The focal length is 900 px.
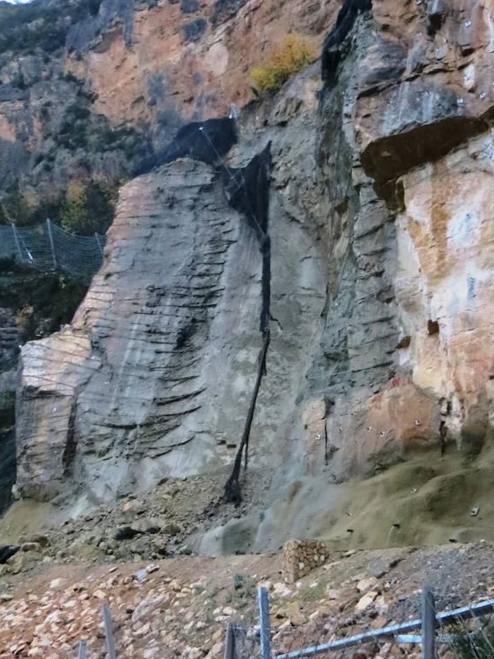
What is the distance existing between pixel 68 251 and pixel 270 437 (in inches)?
613

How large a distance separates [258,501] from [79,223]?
1851 centimetres

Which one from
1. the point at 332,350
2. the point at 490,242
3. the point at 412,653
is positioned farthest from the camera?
the point at 332,350

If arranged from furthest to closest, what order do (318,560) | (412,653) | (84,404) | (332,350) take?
(84,404)
(332,350)
(318,560)
(412,653)

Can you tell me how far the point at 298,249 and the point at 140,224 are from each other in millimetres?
4866

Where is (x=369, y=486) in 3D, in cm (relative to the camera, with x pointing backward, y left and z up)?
(-1115, -152, -196)

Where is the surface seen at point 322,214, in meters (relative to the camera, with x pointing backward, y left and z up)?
(-17.11, -1.44, 2.19)

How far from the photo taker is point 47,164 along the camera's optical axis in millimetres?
33307

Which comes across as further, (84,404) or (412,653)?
(84,404)

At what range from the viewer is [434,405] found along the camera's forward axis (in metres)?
11.2

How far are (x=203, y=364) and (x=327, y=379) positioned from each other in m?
4.66

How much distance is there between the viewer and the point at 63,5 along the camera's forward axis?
4069 centimetres

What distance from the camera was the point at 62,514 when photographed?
1742 cm

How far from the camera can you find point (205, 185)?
20648 millimetres

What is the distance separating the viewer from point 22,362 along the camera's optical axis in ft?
65.1

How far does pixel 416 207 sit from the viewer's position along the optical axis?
1220 cm

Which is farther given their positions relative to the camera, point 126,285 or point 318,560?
point 126,285

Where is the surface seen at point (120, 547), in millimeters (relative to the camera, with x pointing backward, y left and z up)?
(-13460, 1897, -3259)

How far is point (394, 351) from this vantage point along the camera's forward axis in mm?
12657

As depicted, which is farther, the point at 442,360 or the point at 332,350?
the point at 332,350

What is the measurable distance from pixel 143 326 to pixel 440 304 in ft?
29.4

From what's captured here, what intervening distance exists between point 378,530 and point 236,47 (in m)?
19.9

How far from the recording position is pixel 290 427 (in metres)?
14.9
